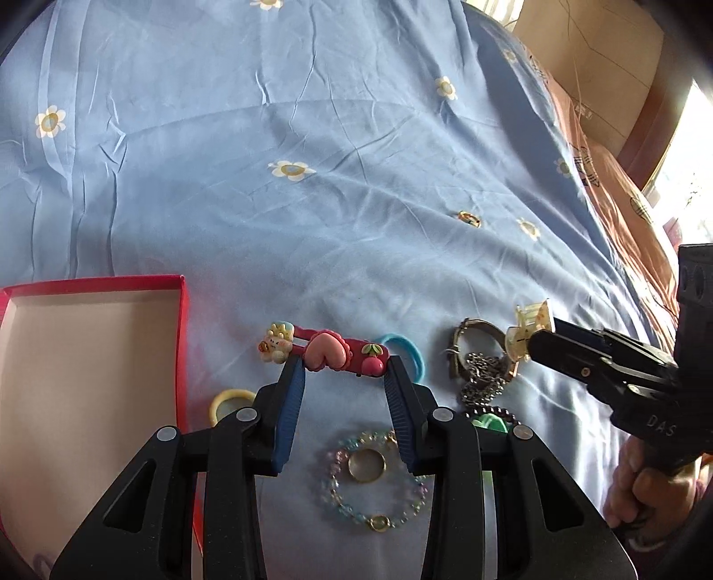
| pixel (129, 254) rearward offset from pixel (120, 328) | 0.026 m. |
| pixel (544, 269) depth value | 0.259 m. |
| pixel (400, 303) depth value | 0.207 m. |
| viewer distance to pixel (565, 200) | 0.423 m. |
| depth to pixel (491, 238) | 0.264 m. |
